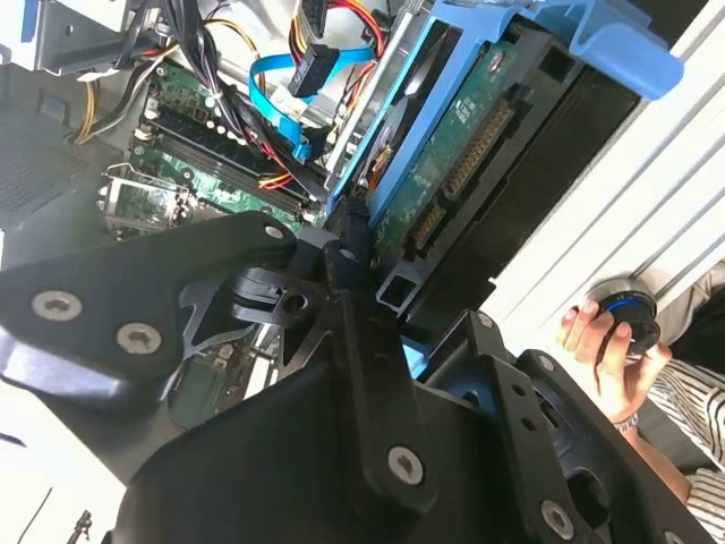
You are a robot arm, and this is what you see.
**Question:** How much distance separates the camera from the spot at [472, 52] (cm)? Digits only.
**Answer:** 12.2

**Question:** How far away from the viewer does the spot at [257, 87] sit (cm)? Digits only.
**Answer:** 21.1

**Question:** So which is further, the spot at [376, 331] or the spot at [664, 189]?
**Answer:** spot at [664, 189]

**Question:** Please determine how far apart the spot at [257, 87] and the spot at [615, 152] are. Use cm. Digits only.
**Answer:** 32.2

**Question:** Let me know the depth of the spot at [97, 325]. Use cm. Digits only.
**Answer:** 6.6

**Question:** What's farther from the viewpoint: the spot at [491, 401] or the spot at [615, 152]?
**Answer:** spot at [615, 152]

